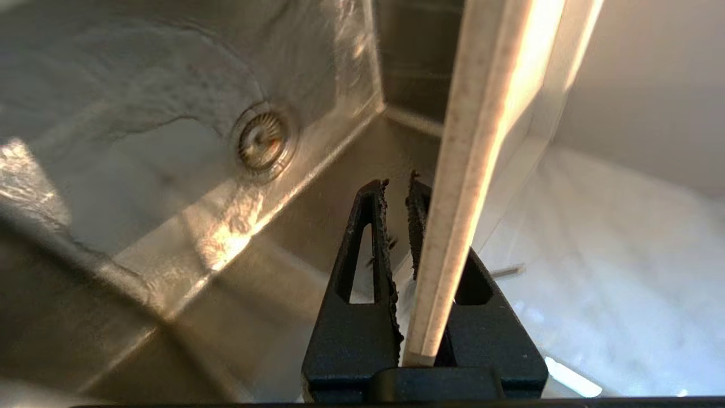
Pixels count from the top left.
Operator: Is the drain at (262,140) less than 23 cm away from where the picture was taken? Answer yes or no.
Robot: no
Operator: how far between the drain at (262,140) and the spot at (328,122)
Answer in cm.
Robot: roughly 12.5 cm
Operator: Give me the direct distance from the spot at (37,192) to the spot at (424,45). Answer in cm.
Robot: 46.8 cm or so.
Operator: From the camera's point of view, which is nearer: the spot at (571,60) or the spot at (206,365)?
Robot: The spot at (206,365) is nearer.
